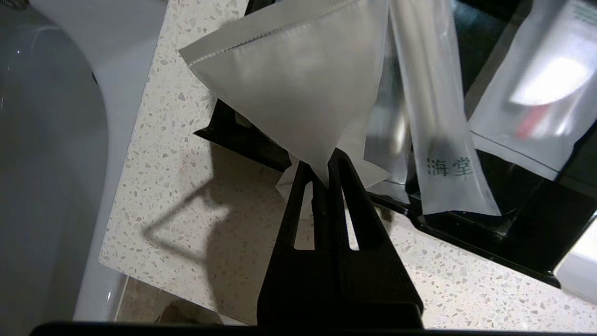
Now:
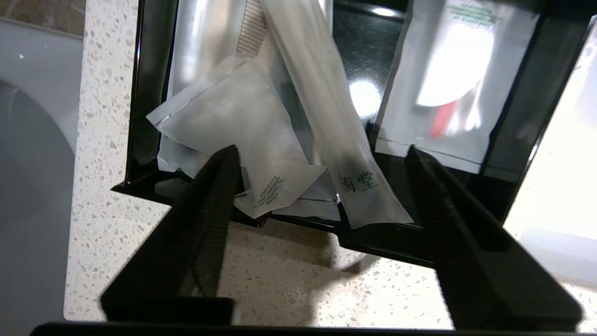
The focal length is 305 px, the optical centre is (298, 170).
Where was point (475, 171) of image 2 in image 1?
[551, 177]
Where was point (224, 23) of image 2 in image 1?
out of view
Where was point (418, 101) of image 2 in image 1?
[511, 98]
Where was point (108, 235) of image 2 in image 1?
[158, 187]
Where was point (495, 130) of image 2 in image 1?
[581, 141]
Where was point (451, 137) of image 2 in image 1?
[537, 140]
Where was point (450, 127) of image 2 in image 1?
[538, 129]
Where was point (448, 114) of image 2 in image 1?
[540, 116]
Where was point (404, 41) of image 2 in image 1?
[510, 35]
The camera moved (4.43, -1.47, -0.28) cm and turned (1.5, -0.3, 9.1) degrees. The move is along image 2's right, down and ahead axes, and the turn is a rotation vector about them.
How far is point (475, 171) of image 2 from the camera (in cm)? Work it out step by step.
Same point in image 1: (551, 177)
Lens distortion: small
Without the rotation = (551, 177) rotated by (-1.5, 0.3, -9.1) degrees = (552, 145)
Parallax in x = 552 - 475 = 77 px
Pixels from centre = 552 - 298 = 254 px
Depth = (focal length × move right - pixels from centre × move ahead) / parallax = (305 × 4.43 - 254 × (-0.28)) / 77 = (1351.15 - (-71.12)) / 77 = 1422.27 / 77 = 18.5 cm
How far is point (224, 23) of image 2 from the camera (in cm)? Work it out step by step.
Same point in image 1: out of view, so can't triangulate
Estimated depth ≈ 16.6 cm
